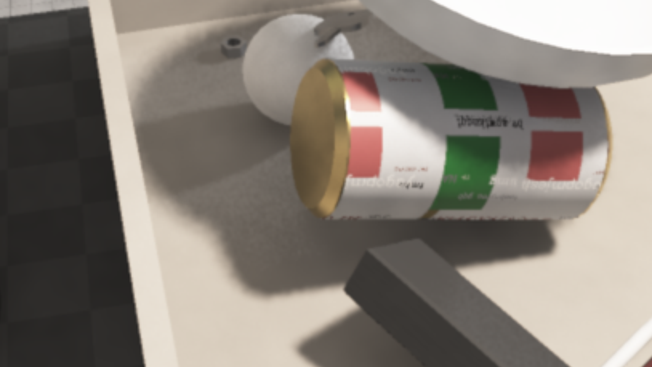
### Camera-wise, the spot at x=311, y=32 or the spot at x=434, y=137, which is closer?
the spot at x=434, y=137

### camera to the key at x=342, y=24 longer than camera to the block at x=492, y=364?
yes

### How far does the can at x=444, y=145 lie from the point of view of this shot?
0.459m

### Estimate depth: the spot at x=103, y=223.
0.541m

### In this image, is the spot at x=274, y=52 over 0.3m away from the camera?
yes

